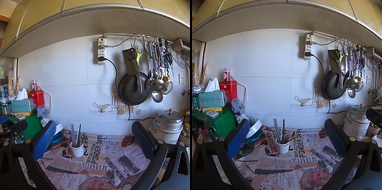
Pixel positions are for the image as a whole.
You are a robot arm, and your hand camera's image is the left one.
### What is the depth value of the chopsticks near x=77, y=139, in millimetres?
564 mm

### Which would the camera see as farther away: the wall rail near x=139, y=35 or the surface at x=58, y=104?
the surface at x=58, y=104

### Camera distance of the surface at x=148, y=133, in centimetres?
8.4 cm

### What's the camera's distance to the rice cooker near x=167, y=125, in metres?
0.393 m

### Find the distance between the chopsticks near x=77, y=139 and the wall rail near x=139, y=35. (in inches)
32.9 in

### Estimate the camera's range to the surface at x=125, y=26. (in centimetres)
43.8 cm

